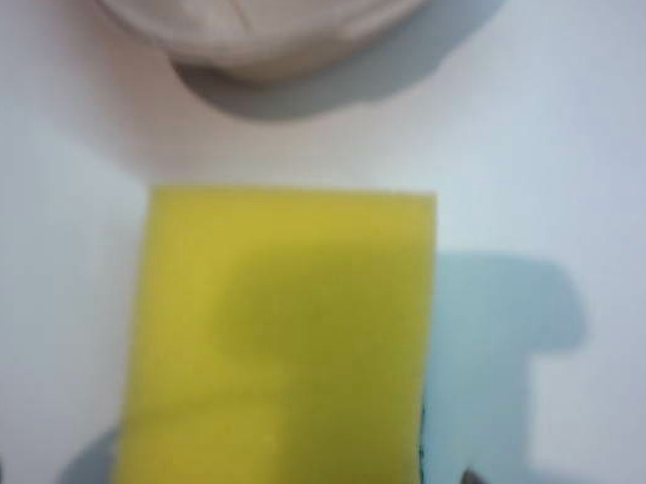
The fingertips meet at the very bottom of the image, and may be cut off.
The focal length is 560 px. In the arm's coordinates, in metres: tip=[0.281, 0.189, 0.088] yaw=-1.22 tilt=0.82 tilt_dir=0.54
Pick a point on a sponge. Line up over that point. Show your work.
Sponge: pixel (270, 436)
Where the gripper would land: (259, 460)
Offset right in the picture ~ 0.003 m
Offset up in the picture ~ 0.004 m
Picture right, in the arm's axes = (cos(yaw), sin(yaw)) = (cos(-1.22), sin(-1.22)) = (0.344, -0.939)
Picture up, in the arm's axes = (-sin(yaw), cos(yaw)) = (0.939, 0.344)
Move = offset right * picture right + offset up * picture up = 0.003 * (0.344, -0.939) + 0.004 * (0.939, 0.344) = (0.005, -0.001) m
New position = tip + move = (0.281, 0.189) + (0.005, -0.001) = (0.286, 0.188) m
Length of the move = sqrt(0.005**2 + (-0.001)**2) = 0.005 m
Lined up already (within 0.02 m)? 0.005 < 0.02, so yes
